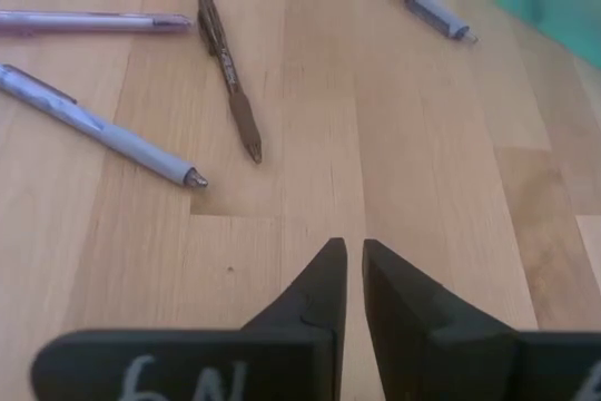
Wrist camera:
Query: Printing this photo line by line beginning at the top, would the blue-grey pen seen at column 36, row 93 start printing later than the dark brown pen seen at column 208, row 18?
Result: Yes
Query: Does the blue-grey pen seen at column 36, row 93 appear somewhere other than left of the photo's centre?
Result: No
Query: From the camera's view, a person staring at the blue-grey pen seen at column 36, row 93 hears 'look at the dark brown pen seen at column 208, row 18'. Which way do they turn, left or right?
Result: Right
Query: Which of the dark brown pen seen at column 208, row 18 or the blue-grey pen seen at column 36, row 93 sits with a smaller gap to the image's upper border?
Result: The dark brown pen
